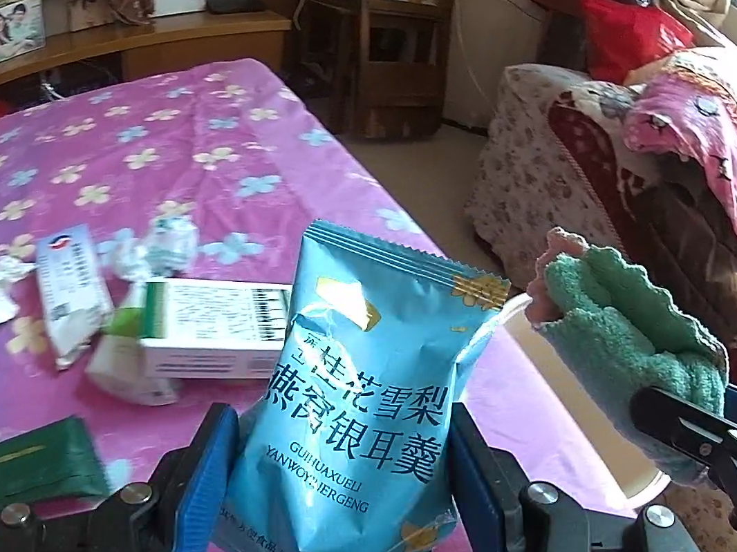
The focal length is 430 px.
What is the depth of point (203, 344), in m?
0.200
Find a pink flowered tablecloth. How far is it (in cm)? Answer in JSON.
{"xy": [72, 161], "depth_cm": 38.8}
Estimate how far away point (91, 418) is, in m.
0.207
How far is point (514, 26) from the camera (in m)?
1.225
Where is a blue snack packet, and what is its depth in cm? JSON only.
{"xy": [363, 423], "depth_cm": 10.4}
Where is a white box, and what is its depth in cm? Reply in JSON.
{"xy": [218, 327], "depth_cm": 21.1}
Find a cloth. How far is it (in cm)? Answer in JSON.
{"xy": [632, 327], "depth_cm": 14.3}
